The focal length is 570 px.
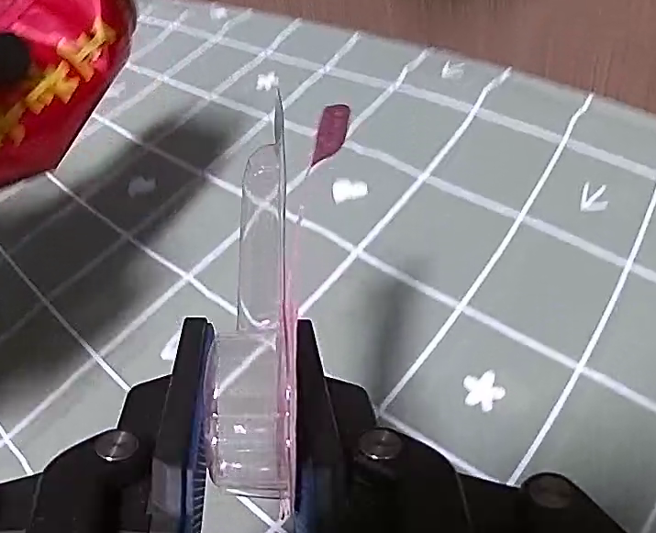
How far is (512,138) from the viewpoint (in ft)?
0.820

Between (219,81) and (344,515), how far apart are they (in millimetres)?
299

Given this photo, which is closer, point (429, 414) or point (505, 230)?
point (429, 414)

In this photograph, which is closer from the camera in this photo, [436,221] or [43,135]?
[43,135]

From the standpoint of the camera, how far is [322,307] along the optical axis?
211mm

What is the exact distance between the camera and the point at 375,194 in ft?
0.798

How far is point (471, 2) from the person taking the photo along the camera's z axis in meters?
0.273

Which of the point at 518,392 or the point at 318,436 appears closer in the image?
the point at 318,436

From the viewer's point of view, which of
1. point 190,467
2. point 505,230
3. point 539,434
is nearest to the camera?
point 190,467

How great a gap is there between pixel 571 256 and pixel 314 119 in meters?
0.147

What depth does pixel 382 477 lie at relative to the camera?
0.075m

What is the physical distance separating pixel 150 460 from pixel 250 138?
0.750 ft

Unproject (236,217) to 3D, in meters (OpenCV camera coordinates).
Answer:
(-0.041, -0.021, 0.248)

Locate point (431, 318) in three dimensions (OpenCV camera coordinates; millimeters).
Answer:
(38, 19, 202)

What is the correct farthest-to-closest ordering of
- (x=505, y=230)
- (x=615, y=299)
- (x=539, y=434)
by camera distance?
(x=505, y=230), (x=615, y=299), (x=539, y=434)

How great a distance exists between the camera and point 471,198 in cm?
23.4

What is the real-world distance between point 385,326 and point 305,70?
0.584ft

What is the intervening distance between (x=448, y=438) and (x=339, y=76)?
0.685 ft

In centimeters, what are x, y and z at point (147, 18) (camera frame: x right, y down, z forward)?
(-14.1, -19.5, 40.0)

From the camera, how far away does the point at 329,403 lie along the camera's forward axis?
91 millimetres

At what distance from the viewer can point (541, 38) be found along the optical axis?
0.859 feet

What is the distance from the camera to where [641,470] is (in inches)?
6.05

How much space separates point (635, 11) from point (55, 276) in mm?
299
